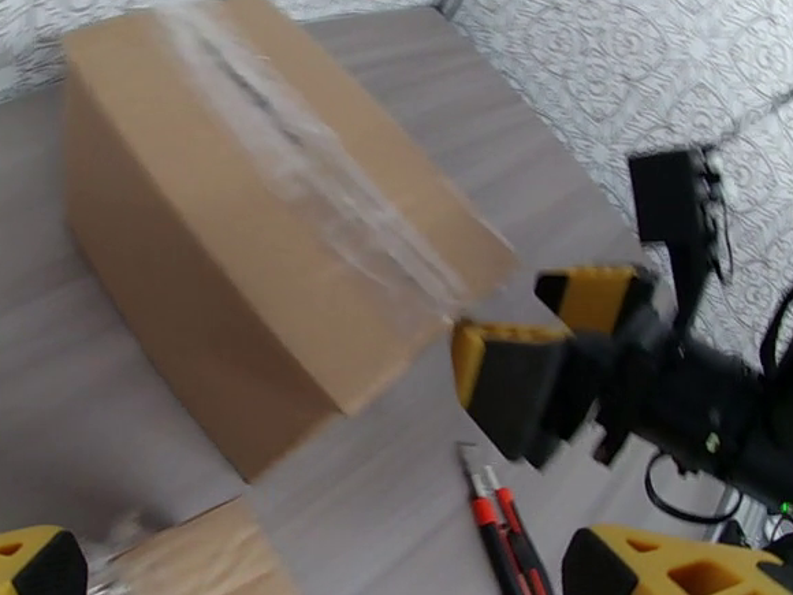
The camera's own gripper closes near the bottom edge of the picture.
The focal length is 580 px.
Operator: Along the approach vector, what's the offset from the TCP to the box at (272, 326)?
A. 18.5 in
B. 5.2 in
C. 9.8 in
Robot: B
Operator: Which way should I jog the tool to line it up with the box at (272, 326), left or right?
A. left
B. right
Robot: A
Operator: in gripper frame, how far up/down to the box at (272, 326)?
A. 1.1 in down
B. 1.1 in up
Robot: A
